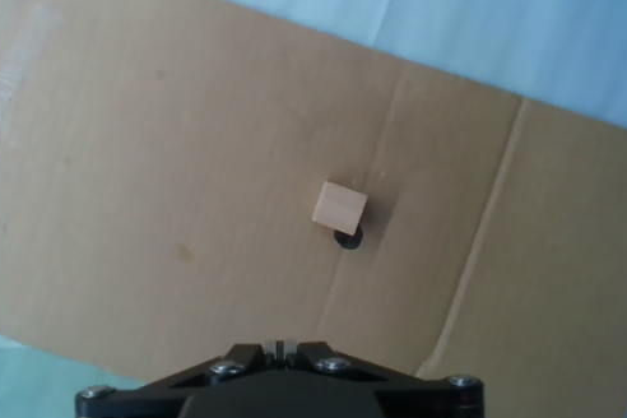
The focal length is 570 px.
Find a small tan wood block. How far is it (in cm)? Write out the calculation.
Location: (342, 203)
Edges: (317, 200), (361, 215)
Size in the image = sqrt((361 - 317)**2 + (215 - 200)**2) = 46 px
Real size ~ 3.1 cm
Distance from the camera = focal length * real size / size in the image = 570 * 3.1 / 46 = 38.4 cm
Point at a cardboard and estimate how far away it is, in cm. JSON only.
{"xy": [121, 242], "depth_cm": 42.6}
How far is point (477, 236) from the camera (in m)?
0.413
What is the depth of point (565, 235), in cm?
41.1
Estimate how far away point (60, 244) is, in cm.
42.9
